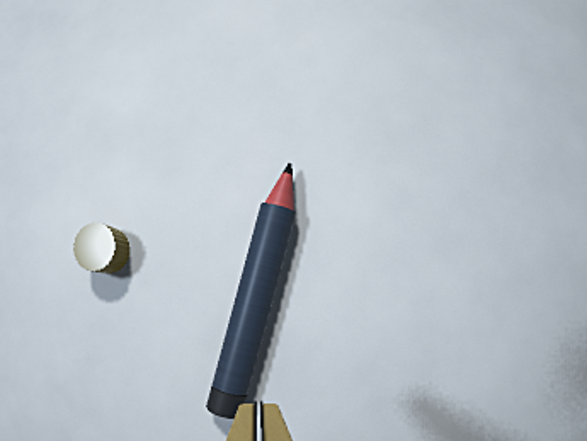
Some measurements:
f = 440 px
Prompt: How far from the camera would you say the marker @ (254, 300) is? No need to be exact.
Response: Approximately 8 inches

Prompt: I need to know: is the spot at (53, 162) nearer the camera than the cap @ (101, 249) is? Reply YES or NO.
Response: NO

Prompt: From this vantage point, how far off is the spot at (279, 101)? No need to be exact.
Response: Approximately 10 inches

Prompt: What's the camera depth reading for the spot at (184, 344)? No need to be exact.
Response: Approximately 9 inches

Prompt: If I drew a straight line from the marker @ (254, 300) to the cap @ (101, 249), how long would it be? No need to be exact.
Response: Approximately 3 inches

Prompt: From where this photo was taken, how far away is the spot at (548, 67)? No need to be exact.
Response: Approximately 9 inches

